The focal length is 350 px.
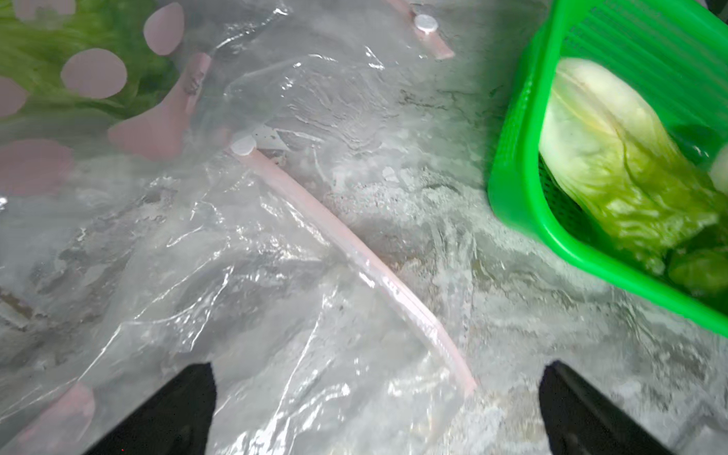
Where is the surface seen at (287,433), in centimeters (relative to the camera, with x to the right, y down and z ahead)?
(-5.4, 13.7, 26.8)

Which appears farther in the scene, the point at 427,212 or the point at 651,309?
the point at 651,309

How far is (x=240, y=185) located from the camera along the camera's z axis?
26.9 centimetres

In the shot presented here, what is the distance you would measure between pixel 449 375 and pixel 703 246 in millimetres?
251

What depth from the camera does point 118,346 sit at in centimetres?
24.4

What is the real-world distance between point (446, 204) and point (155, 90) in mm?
234

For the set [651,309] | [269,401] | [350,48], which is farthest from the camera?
[651,309]

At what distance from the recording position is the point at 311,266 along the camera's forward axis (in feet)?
0.92

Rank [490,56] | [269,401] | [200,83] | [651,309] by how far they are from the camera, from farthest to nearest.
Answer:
1. [651,309]
2. [490,56]
3. [269,401]
4. [200,83]

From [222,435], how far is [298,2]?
32.2 cm

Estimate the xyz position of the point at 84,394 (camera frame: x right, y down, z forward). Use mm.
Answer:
(-175, 97, 238)

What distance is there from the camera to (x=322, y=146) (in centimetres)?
28.8

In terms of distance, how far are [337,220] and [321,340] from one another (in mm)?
88

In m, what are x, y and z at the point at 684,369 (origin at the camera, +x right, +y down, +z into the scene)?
(0.350, 0.144, 0.376)

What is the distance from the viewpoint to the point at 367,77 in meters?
0.30

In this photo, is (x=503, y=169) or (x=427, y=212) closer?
(x=503, y=169)

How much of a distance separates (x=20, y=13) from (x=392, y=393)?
1.032 feet

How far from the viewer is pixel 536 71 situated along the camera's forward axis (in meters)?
0.25

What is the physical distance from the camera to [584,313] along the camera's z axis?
0.35 metres

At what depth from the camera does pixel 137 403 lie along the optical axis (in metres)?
0.24

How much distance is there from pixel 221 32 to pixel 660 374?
528 millimetres

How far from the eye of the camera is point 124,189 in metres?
0.25

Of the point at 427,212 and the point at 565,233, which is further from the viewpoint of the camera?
the point at 427,212
